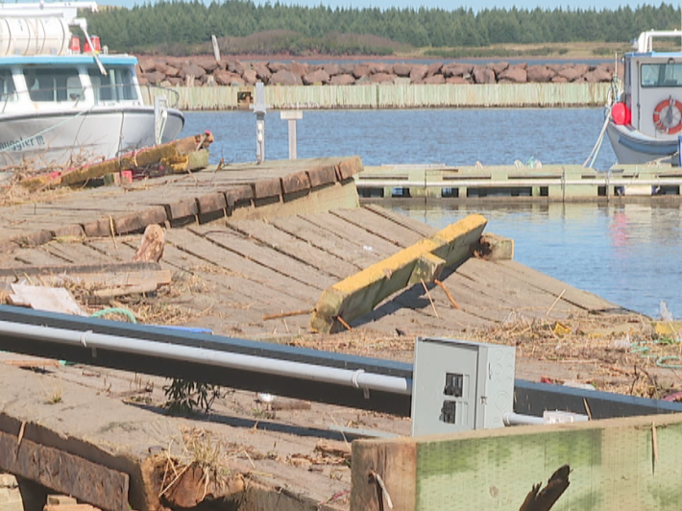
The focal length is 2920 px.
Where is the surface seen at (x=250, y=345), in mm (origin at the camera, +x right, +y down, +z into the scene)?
(-372, 368, 11969)

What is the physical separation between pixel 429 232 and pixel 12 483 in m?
16.4

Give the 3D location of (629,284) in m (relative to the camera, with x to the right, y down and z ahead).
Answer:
(4.41, 0.45, 44.48)

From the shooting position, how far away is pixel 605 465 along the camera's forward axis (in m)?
7.92

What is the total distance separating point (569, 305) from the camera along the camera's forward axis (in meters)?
24.5

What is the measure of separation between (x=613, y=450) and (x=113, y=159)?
26004 mm

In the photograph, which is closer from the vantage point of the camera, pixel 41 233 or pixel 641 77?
pixel 41 233

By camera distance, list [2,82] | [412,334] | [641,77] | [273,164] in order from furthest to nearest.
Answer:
[641,77] > [2,82] > [273,164] > [412,334]

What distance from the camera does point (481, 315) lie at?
74.6 feet

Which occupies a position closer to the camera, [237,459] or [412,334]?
[237,459]

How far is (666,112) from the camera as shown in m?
70.0

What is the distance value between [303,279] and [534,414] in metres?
13.8

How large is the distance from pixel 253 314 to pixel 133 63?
36.0m

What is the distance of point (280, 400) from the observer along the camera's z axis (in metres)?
13.1

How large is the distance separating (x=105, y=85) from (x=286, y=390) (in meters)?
43.4

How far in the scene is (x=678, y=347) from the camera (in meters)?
16.5

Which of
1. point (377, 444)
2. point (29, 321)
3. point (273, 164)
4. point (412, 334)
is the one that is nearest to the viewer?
point (377, 444)

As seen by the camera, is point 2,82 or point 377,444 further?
point 2,82

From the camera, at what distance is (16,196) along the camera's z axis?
29.0 meters

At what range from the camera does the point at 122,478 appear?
1016 centimetres

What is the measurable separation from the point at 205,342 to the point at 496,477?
4.69m

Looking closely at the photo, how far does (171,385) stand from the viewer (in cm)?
1276

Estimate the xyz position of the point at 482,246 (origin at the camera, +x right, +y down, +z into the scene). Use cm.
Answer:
(132, -9, 2722)
